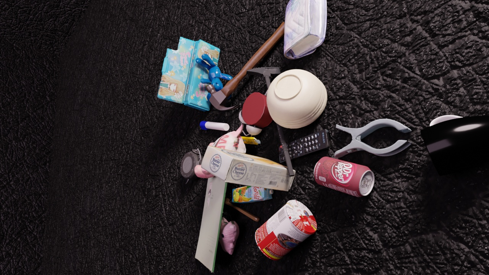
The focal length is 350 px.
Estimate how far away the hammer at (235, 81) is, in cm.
103.9
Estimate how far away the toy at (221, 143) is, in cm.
98.4
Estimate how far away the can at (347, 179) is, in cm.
72.7
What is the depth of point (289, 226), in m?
0.750
